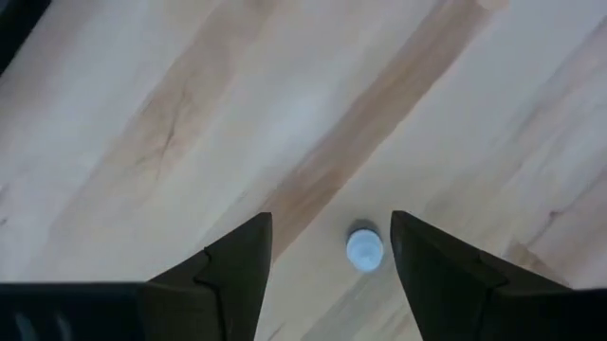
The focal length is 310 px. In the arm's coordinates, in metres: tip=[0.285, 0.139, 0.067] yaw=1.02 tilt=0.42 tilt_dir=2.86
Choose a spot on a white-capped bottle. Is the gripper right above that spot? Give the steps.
White-capped bottle: pixel (365, 248)
Spot straight below the gripper: (337, 212)
Error right in the image ~ 0.015 m
Error up in the image ~ -0.018 m
Image right, in the arm's axes = (cos(yaw), sin(yaw)) = (cos(1.02), sin(1.02)) = (0.523, 0.852)
Image up, in the arm's axes = (-sin(yaw), cos(yaw)) = (-0.852, 0.523)
Move = error right * image right + error up * image up = 0.015 * (0.523, 0.852) + (-0.018) * (-0.852, 0.523) = (0.023, 0.003) m
Target = tip + move = (0.285, 0.139) + (0.023, 0.003) = (0.308, 0.142) m
Length of the move = sqrt(0.023**2 + 0.003**2) = 0.023 m
Lined up (within 0.02 m)? 0.023 >= 0.02, so no
